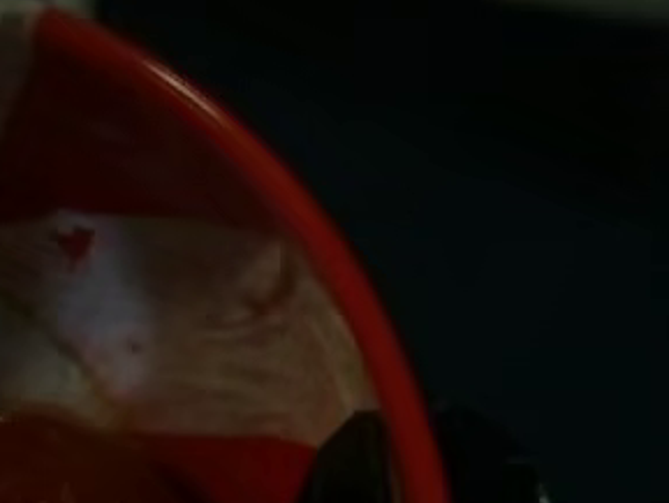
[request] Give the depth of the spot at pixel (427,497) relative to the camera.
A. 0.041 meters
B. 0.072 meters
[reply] B.
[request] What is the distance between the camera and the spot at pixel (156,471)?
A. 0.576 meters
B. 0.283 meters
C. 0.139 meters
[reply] C.
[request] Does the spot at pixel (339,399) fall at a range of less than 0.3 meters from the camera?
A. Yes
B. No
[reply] A.
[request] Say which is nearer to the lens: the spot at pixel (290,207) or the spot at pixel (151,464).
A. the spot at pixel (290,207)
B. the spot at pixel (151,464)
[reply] A.
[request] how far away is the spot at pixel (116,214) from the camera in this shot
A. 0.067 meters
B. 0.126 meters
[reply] B.
